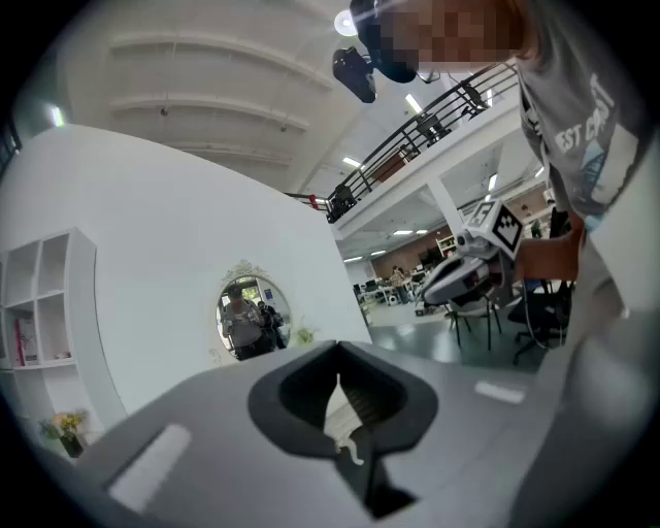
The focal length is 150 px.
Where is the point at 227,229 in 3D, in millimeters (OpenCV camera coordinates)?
(-716, -250, 931)

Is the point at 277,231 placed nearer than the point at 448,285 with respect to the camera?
No

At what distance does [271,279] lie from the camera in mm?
1031

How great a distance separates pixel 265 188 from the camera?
1232 millimetres

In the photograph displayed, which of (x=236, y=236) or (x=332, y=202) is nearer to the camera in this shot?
(x=236, y=236)

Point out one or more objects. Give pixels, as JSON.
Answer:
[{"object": "mirror", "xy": [249, 319]}]

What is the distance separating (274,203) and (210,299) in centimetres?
90.5

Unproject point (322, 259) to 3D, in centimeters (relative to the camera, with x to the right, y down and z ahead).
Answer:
(-9.3, -6.0, 141.0)

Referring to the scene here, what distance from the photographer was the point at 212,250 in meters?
0.842

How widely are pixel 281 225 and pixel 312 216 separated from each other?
40.3cm

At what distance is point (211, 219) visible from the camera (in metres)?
0.881

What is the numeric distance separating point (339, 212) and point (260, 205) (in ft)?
9.141

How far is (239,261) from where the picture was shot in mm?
927

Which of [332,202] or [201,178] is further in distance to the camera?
[332,202]

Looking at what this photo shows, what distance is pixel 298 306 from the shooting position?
3.603 feet

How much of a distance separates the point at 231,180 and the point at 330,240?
3.430ft

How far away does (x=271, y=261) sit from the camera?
107.1 cm

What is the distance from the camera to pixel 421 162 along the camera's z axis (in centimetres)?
225.2
